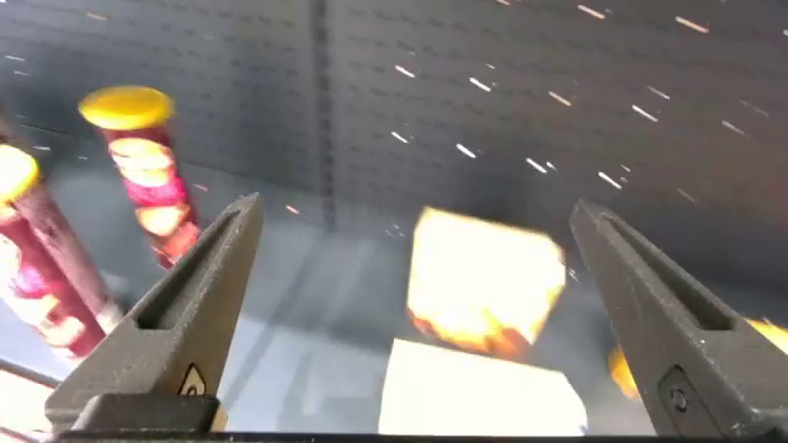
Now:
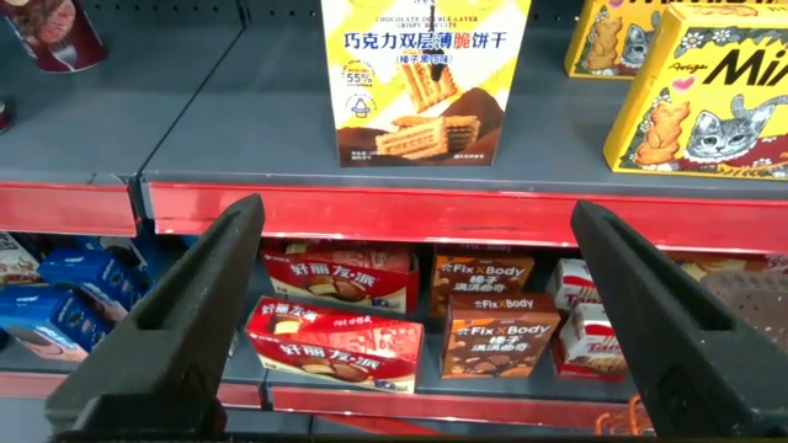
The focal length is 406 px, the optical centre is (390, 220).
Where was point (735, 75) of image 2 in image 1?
out of view
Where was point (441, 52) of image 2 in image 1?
out of view
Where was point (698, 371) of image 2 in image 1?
on the gripper
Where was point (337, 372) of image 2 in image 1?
out of view
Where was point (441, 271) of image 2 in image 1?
out of view
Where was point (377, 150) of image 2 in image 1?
out of view
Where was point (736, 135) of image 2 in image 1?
out of view
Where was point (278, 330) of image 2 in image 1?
out of view
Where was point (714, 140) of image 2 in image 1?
out of view
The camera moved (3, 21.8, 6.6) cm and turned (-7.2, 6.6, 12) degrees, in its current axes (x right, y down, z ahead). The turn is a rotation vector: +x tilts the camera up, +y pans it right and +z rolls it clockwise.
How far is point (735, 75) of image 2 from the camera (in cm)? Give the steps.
Match in image 1: out of view, so can't triangulate
Depth ≈ 24.5 cm
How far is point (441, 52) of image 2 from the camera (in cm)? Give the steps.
Match in image 1: out of view, so can't triangulate
Depth ≈ 24.4 cm
